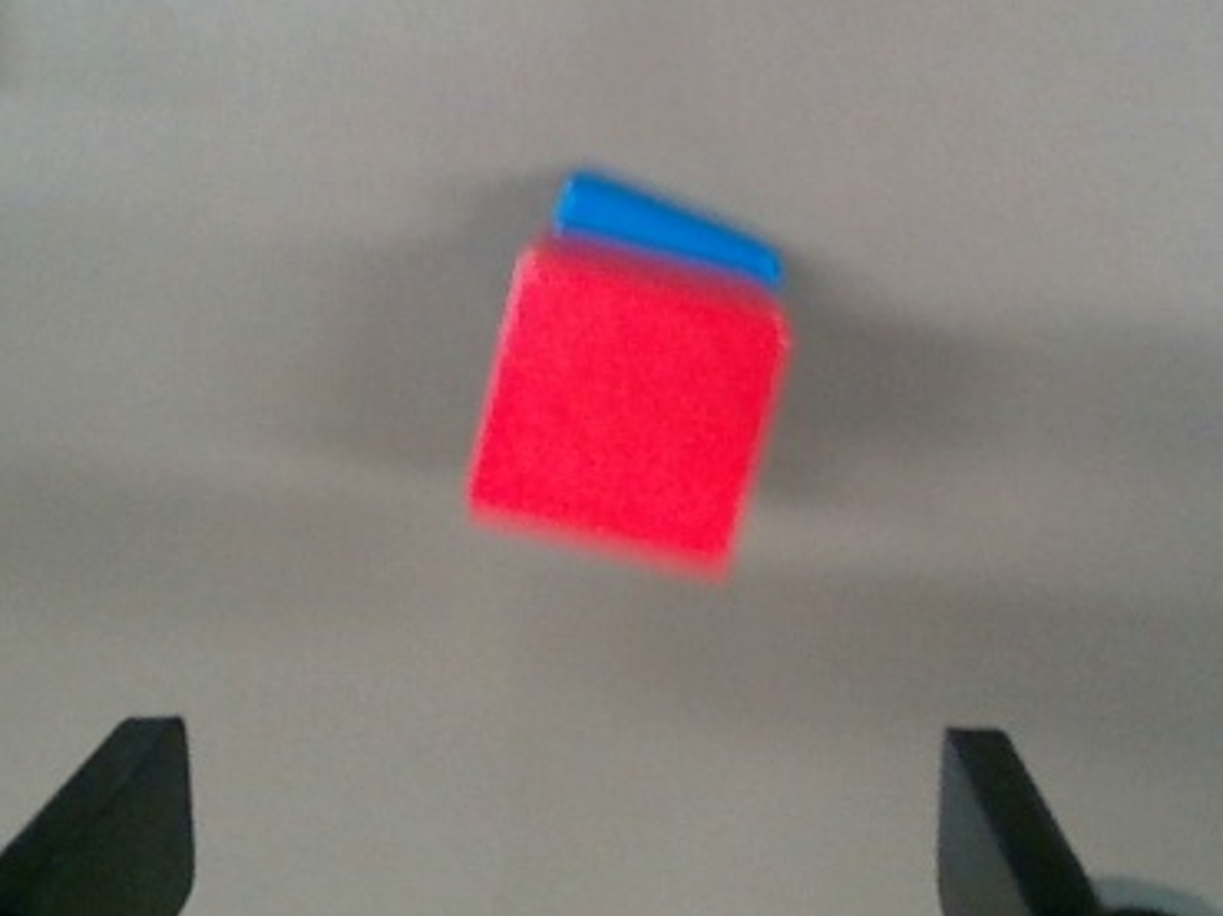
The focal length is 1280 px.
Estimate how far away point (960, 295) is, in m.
0.324
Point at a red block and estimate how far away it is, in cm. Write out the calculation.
Position in the image: (626, 405)
Edges: (493, 369), (766, 438)
Span in the image = √((766 - 493)² + (438 - 369)²) = 282 px
True span ≈ 5.0 cm
Depth = focal length · true span / span in the image = 1280 · 5.0 / 282 = 22.7 cm
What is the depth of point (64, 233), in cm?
32.5
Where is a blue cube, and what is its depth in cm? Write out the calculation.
Position in the image: (662, 226)
Edges: (555, 199), (782, 258)
Span in the image = √((782 - 555)² + (258 - 199)²) = 235 px
True span ≈ 5.3 cm
Depth = focal length · true span / span in the image = 1280 · 5.3 / 235 = 28.9 cm
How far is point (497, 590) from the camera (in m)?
0.337
